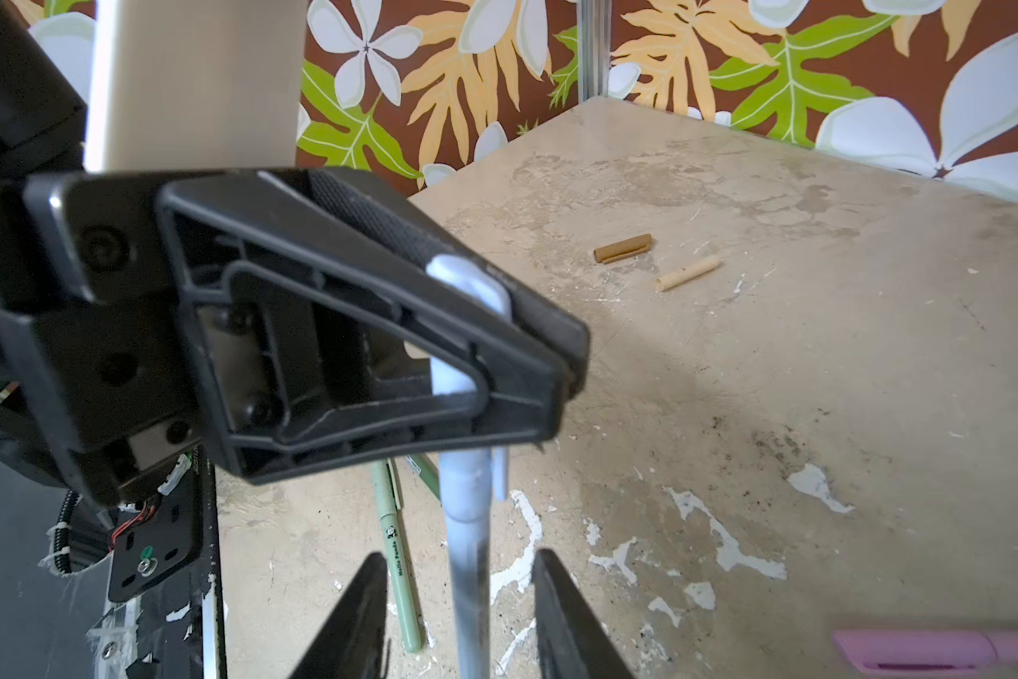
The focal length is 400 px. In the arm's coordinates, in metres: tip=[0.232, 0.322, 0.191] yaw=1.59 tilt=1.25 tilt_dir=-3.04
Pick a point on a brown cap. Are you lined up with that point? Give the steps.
Brown cap: pixel (622, 247)
Spot straight below the gripper: (461, 588)
Offset right in the image ≈ 0.141 m
Offset up in the image ≈ 0.319 m
Image right, in the arm's axes = (cos(yaw), sin(yaw)) = (cos(1.59), sin(1.59)) = (-0.019, 1.000)
Image up, in the arm's axes = (-sin(yaw), cos(yaw)) = (-1.000, -0.019)
Move = offset right * image right + offset up * image up = 0.141 * (-0.019, 1.000) + 0.319 * (-1.000, -0.019) = (-0.322, 0.135) m
New position = tip + move = (0.232, 0.322) + (-0.322, 0.135) = (-0.090, 0.457) m
Length of the move = sqrt((-0.322)^2 + 0.135^2) = 0.349 m
Lined up (within 0.02 m)? 0.349 >= 0.02, so no
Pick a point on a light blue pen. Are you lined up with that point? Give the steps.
Light blue pen: pixel (465, 548)
Spot straight below the gripper: (461, 588)
Offset right in the image ≈ 0.004 m
Offset up in the image ≈ 0.005 m
Image right, in the arm's axes = (cos(yaw), sin(yaw)) = (cos(1.59), sin(1.59)) = (-0.019, 1.000)
Image up, in the arm's axes = (-sin(yaw), cos(yaw)) = (-1.000, -0.019)
Move = offset right * image right + offset up * image up = 0.004 * (-0.019, 1.000) + 0.005 * (-1.000, -0.019) = (-0.005, 0.004) m
New position = tip + move = (0.232, 0.322) + (-0.005, 0.004) = (0.227, 0.326) m
Length of the move = sqrt((-0.005)^2 + 0.004^2) = 0.006 m
Lined up (within 0.02 m)? 0.006 < 0.02, so yes
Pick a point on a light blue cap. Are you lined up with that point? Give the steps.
Light blue cap: pixel (468, 285)
Spot straight below the gripper: (461, 588)
Offset right in the image ≈ 0.018 m
Offset up in the image ≈ 0.031 m
Image right, in the arm's axes = (cos(yaw), sin(yaw)) = (cos(1.59), sin(1.59)) = (-0.019, 1.000)
Image up, in the arm's axes = (-sin(yaw), cos(yaw)) = (-1.000, -0.019)
Move = offset right * image right + offset up * image up = 0.018 * (-0.019, 1.000) + 0.031 * (-1.000, -0.019) = (-0.031, 0.017) m
New position = tip + move = (0.232, 0.322) + (-0.031, 0.017) = (0.201, 0.339) m
Length of the move = sqrt((-0.031)^2 + 0.017^2) = 0.035 m
Lined up (within 0.02 m)? 0.035 >= 0.02, so no
